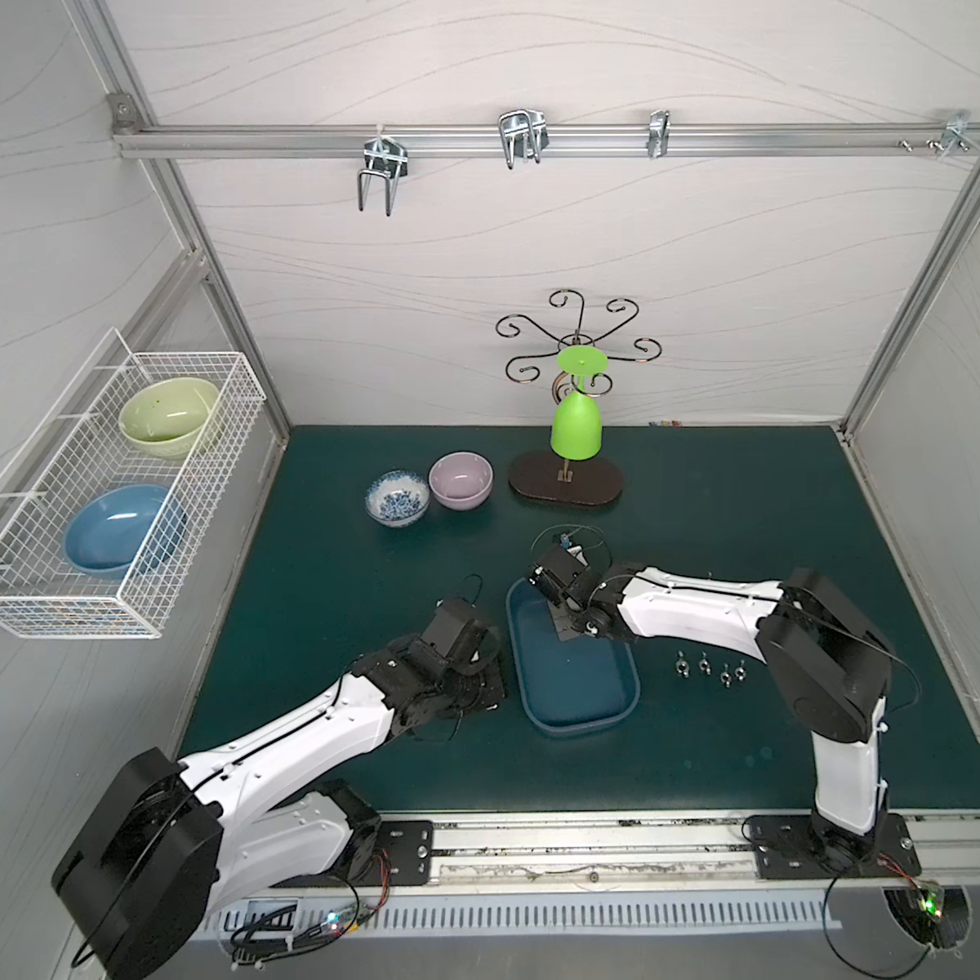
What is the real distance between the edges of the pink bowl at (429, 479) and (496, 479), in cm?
11.9
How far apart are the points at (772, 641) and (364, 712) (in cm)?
37.1
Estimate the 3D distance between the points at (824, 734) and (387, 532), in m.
0.773
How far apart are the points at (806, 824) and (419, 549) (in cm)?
70.6
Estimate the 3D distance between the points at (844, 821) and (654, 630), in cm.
28.4
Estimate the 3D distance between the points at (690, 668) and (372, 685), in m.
0.508
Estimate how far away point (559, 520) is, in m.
1.113
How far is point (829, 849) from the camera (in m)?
0.664
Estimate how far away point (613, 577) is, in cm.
69.6
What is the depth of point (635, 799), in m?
0.798
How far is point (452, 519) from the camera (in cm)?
108.2
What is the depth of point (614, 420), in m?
1.269
